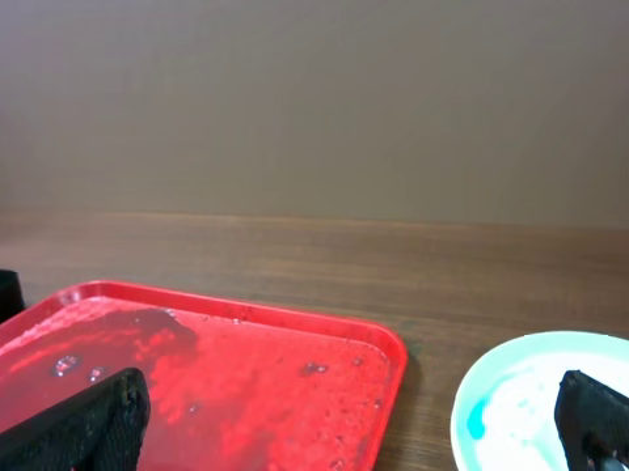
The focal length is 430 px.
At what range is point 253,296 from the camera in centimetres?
48.2

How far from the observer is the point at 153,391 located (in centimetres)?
36.2

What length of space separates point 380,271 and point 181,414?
26.3 cm

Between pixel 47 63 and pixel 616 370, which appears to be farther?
pixel 47 63

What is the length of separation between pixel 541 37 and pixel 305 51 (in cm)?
28.7

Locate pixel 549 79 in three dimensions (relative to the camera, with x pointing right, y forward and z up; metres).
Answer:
(0.280, 0.479, 0.187)

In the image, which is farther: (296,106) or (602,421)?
(296,106)

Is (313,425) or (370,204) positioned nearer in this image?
(313,425)

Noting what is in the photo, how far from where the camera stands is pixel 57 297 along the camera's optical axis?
19.60 inches

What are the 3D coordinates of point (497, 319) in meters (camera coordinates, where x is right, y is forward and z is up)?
(0.176, 0.395, -0.081)

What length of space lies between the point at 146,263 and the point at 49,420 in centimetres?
54.7

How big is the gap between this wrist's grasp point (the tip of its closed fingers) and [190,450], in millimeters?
258

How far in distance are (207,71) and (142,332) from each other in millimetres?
373

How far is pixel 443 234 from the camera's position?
57.1cm

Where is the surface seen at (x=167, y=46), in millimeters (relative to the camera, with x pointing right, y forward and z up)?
(-206, 615, 267)

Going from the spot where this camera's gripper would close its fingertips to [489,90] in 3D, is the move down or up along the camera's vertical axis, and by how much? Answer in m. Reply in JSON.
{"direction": "up", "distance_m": 0.214}

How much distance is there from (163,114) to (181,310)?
1.132 feet

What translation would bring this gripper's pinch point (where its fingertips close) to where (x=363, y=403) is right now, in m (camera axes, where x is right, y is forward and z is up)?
(0.029, 0.225, -0.093)

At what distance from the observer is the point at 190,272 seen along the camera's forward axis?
0.550 metres

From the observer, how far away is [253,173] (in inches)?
26.19

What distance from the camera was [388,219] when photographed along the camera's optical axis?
2.058 feet

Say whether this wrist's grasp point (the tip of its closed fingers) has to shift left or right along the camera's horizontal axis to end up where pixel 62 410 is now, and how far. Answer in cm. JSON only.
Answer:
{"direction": "left", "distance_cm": 5.0}

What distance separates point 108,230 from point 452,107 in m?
0.557

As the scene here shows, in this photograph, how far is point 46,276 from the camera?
22.94 inches

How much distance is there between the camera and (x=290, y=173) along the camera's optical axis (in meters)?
0.645

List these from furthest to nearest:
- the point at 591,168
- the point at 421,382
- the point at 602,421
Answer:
the point at 591,168 > the point at 421,382 > the point at 602,421

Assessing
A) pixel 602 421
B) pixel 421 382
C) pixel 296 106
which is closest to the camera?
pixel 602 421
